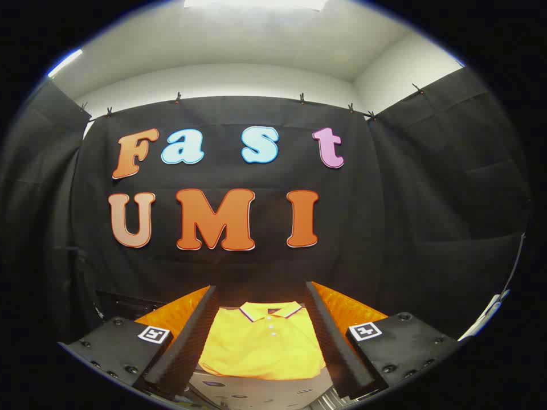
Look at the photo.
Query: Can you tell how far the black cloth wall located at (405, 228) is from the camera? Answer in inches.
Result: 36.9 in
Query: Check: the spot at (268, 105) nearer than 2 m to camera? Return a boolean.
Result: True
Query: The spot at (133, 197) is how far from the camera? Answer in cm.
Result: 83.8 cm
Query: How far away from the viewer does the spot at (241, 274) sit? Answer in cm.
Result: 89.4 cm
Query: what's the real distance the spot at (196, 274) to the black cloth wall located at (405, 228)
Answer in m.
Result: 1.282 m
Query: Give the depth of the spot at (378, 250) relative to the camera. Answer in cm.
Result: 106.8 cm
